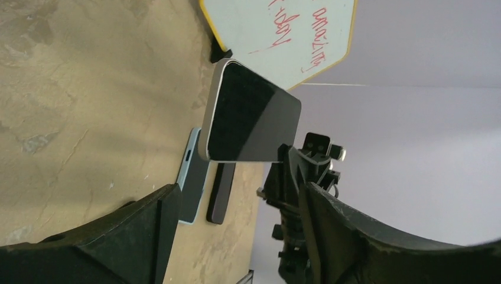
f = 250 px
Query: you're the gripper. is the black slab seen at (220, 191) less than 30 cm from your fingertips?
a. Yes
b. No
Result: b. No
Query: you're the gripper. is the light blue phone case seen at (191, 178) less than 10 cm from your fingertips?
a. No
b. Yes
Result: a. No
